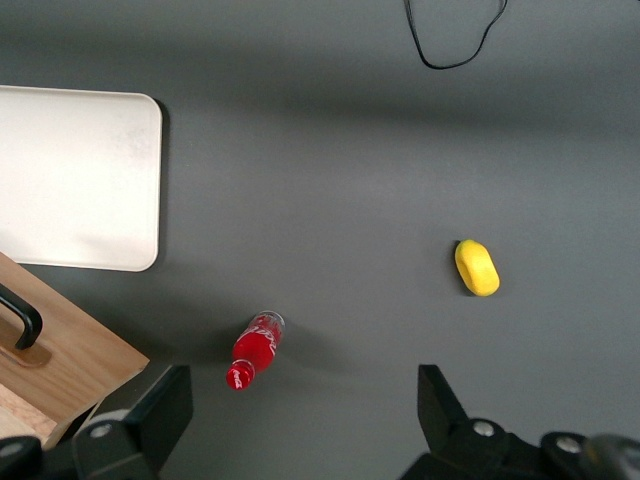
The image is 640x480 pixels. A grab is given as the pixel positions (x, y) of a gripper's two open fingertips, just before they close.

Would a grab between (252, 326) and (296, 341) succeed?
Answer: No

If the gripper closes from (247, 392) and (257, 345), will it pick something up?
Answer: Yes

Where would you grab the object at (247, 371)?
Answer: [[225, 357], [263, 377]]

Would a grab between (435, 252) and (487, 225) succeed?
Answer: No

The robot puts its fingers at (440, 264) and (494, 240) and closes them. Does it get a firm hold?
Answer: Yes

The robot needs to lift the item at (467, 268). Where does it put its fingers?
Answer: [[450, 275], [496, 262]]

